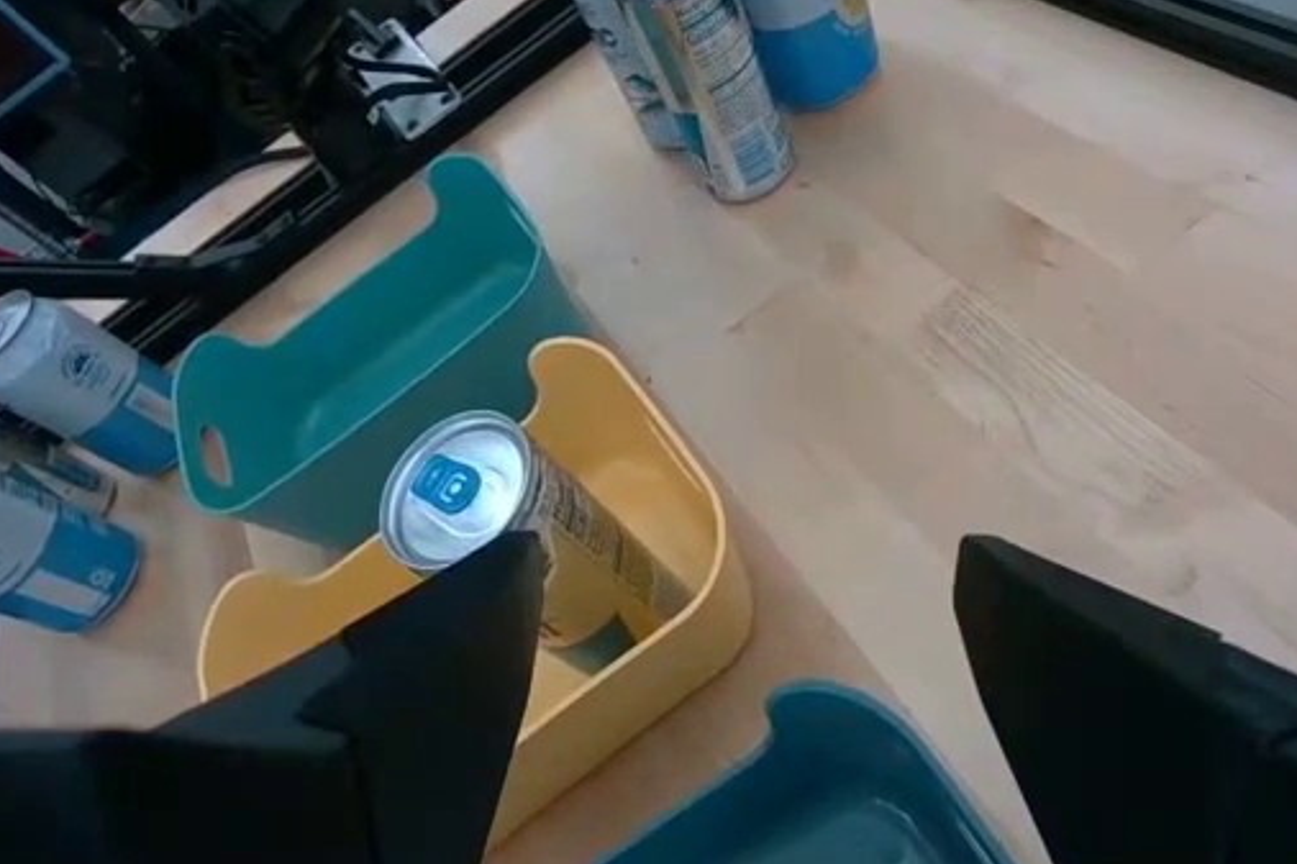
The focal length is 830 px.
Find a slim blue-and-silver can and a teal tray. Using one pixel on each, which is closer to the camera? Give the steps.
Slim blue-and-silver can: at (718, 80), depth ≈ 39.6 cm
Teal tray: at (303, 408), depth ≈ 49.5 cm
Depths: 39.6 < 49.5
Answer: slim blue-and-silver can
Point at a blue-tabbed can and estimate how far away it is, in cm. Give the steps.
Position in the image: (37, 357)
Edge pixels: (52, 428), (101, 332)
Span in the image = √((101 − 52)² + (428 − 332)²) = 108 px
True span ≈ 6.2 cm
Distance = focal length × true span ÷ span in the image = 830 × 6.2 ÷ 108 = 47.6 cm
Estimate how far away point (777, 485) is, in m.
0.360
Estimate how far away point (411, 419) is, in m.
0.376
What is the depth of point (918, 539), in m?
0.324
